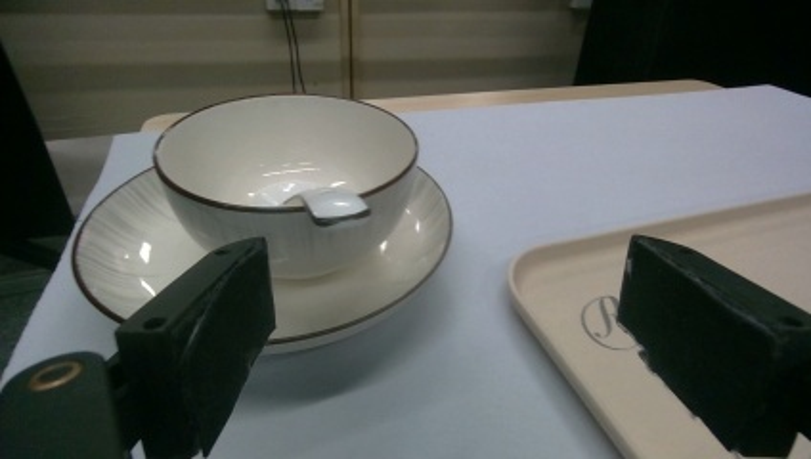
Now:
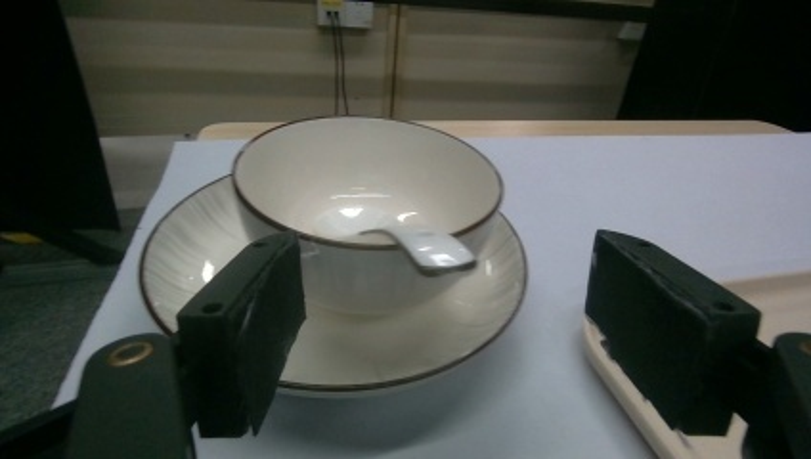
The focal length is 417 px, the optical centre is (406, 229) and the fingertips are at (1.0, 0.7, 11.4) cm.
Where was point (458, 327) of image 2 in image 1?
[388, 283]
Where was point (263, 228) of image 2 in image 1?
[185, 202]
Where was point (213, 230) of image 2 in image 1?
[151, 215]
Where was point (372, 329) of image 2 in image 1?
[307, 292]
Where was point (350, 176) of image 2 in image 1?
[279, 153]
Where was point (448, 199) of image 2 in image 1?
[371, 165]
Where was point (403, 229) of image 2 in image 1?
[312, 191]
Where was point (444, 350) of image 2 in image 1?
[372, 302]
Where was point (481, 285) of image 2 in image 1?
[411, 244]
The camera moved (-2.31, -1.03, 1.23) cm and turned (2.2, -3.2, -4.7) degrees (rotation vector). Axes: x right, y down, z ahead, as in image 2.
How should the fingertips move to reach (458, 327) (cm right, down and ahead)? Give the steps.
Same point in image 1: (388, 283)
Lens distortion: small
With the camera's turn undone = (388, 283) rotated by (-2.2, 3.2, 4.7) degrees = (406, 299)
Shift in x = 406 - 458 = -52 px
Pixels from centre = 406 - 406 = 0 px
Depth = (focal length * move right - pixels from centre * move ahead) / shift = (417 * (-2.31) - 0 * 1.23) / (-52) = (-963.27 - 0) / (-52) = -963.27 / (-52) = 18.5 cm
Right of the camera = (x - centre x) * depth / focal length = (458 - 406) * 18.5 / 417 = 2.3 cm
Down from the camera = (y - centre y) * depth / focal length = (327 - 229) * 18.5 / 417 = 4.3 cm
Offset = (right, down, depth) - fingertips = (2.3, 4.3, 18.5) - (1.0, 0.7, 11.4) = (1.3, 3.6, 7.1) cm
Between the fingers? no
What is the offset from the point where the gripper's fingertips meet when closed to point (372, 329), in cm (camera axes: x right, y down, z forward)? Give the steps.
Same point in image 1: (307, 292)
Lens distortion: small
With the camera's turn undone = (307, 292) rotated by (-2.2, 3.2, 4.7) degrees = (325, 300)
Shift in x = 325 - 372 = -47 px
Pixels from centre = 325 - 406 = -81 px
Depth = (focal length * move right - pixels from centre * move ahead) / shift = (417 * (-2.31) - (-81) * 1.23) / (-47) = (-963.27 - (-99.63)) / (-47) = -863.64 / (-47) = 18.4 cm
Right of the camera = (x - centre x) * depth / focal length = (372 - 406) * 18.4 / 417 = -1.5 cm
Down from the camera = (y - centre y) * depth / focal length = (329 - 229) * 18.4 / 417 = 4.4 cm
Offset = (right, down, depth) - fingertips = (-1.5, 4.4, 18.4) - (1.0, 0.7, 11.4) = (-2.5, 3.7, 7.0) cm
Between the fingers? no
